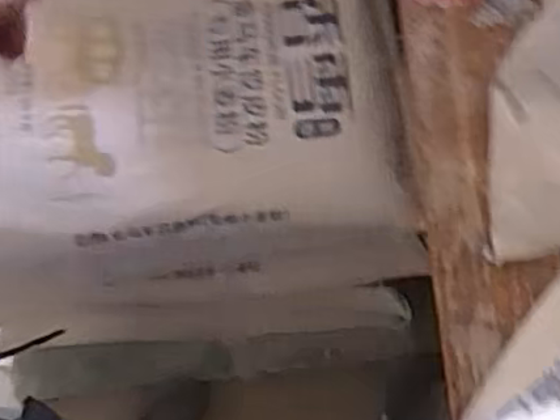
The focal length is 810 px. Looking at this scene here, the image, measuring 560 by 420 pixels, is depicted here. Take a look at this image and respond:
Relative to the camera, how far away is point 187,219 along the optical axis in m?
1.010

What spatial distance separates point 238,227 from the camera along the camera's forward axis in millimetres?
1019

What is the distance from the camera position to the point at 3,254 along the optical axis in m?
1.064

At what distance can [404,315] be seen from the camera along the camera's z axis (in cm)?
133.2

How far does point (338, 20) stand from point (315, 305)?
48.3 cm

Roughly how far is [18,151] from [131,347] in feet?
1.915

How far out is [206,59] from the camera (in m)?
1.041

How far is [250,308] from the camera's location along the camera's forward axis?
131.3 cm

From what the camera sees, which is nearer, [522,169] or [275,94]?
[522,169]

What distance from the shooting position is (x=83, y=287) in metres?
1.204

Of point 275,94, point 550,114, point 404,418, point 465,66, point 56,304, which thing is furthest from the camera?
point 404,418

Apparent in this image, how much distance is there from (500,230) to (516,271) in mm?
48

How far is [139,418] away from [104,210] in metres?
0.604

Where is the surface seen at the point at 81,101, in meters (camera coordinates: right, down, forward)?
(-0.247, -0.135, 1.027)

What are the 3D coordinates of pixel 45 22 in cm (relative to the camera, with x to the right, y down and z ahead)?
(-30.7, -24.5, 107.8)

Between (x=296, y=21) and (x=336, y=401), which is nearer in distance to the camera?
(x=296, y=21)

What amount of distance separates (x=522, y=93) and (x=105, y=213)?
0.522 meters

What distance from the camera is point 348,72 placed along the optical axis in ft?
3.315

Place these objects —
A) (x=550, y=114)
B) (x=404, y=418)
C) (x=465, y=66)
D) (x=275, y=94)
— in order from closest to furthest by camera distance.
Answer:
(x=550, y=114), (x=465, y=66), (x=275, y=94), (x=404, y=418)

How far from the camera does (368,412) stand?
143.0cm

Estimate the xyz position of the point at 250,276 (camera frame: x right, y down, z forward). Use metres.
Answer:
(-0.045, 0.102, 1.248)

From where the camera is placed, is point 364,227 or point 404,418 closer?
point 364,227

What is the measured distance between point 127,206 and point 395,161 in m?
0.337
